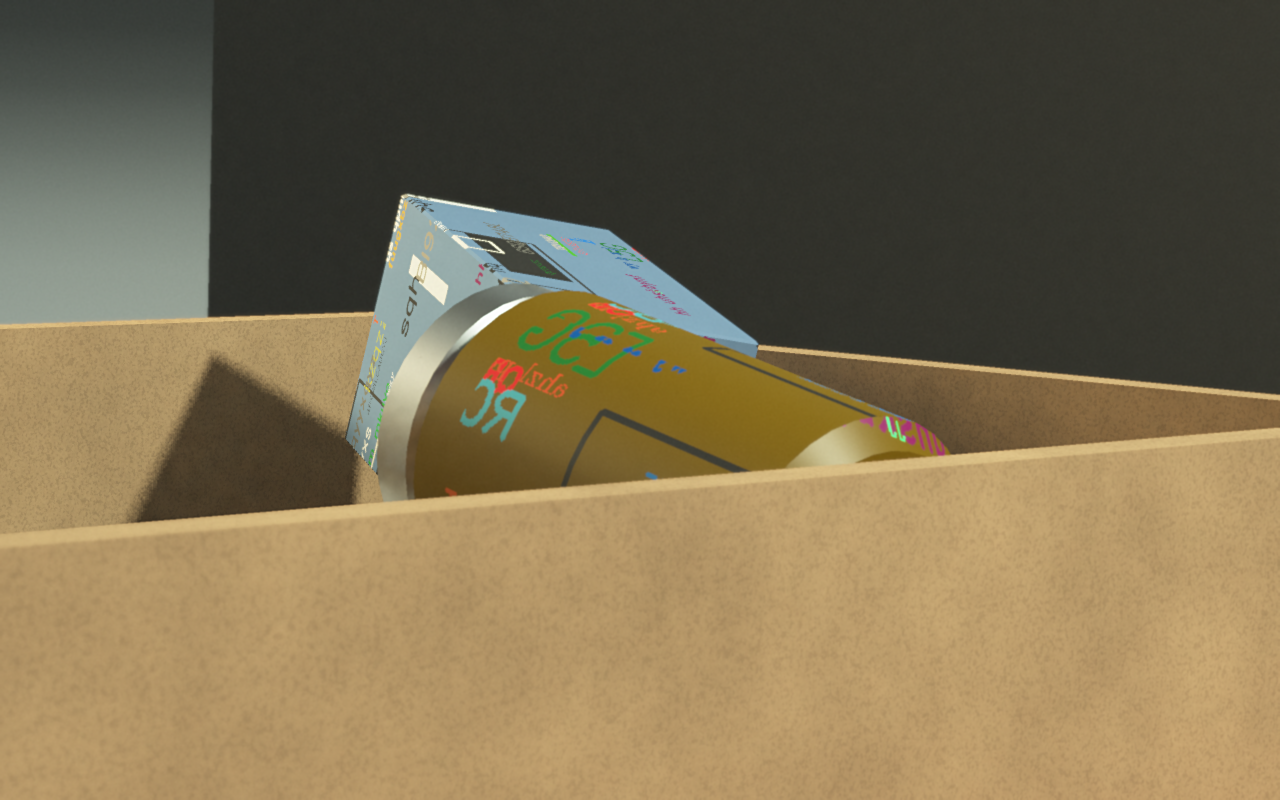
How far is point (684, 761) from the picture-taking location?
2.334 feet

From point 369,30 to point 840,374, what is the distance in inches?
200.05

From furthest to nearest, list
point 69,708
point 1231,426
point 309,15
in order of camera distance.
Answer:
point 309,15
point 1231,426
point 69,708

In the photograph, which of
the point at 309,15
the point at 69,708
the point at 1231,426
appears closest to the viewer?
the point at 69,708

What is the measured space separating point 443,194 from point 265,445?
4.83m

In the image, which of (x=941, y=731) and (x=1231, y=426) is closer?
(x=941, y=731)

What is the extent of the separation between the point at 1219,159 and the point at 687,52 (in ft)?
3.27

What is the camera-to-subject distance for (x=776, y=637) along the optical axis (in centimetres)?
72.8

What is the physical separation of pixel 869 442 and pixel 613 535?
0.417ft

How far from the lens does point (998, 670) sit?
2.558 ft

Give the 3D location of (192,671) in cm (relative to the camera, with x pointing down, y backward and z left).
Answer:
(4.5, -62.1, 7.4)

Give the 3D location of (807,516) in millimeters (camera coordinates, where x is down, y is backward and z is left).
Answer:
(23, -731, -33)

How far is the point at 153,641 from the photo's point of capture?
61.5 cm

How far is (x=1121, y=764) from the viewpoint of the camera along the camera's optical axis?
814 millimetres

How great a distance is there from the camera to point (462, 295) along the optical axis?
100.8cm

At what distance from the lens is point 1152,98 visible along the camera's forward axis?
193.77 inches

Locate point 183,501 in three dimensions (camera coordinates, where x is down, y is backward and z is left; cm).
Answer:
(3.0, -111.7, 13.6)

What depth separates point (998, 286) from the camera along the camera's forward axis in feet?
16.82

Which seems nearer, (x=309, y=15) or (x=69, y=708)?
(x=69, y=708)

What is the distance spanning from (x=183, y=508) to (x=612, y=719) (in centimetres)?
44.2

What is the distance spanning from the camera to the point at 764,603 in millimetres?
724

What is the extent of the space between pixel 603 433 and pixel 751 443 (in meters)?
0.04
